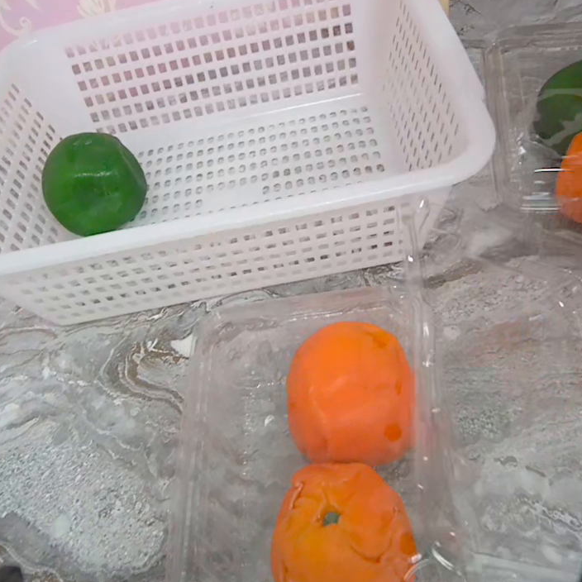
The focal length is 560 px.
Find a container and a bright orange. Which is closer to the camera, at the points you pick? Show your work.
Container: pixel (290, 97), depth ≈ 51.6 cm
Bright orange: pixel (345, 555), depth ≈ 23.0 cm
Compare the depths: 23.0 < 51.6
Closer: bright orange
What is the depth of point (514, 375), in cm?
33.5
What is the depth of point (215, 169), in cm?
48.8
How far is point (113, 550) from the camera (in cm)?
31.0
